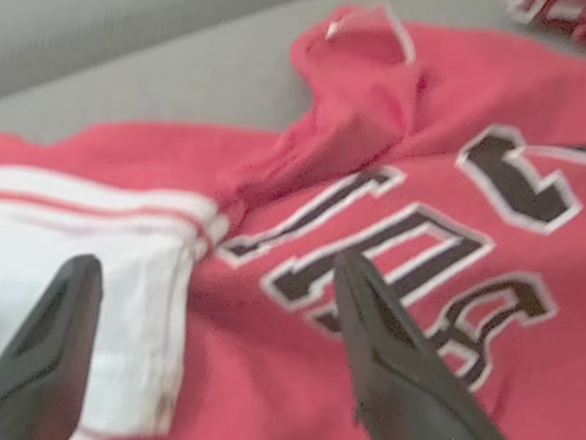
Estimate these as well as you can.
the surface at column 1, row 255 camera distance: 14.2 centimetres.
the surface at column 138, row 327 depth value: 13.5 centimetres.
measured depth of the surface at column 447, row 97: 25.4 centimetres.
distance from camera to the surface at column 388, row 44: 28.8 centimetres.
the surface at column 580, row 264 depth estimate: 18.1 centimetres.
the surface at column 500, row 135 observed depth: 24.3 centimetres.
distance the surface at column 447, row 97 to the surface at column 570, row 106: 5.1 centimetres.
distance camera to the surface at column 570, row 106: 25.8 centimetres.
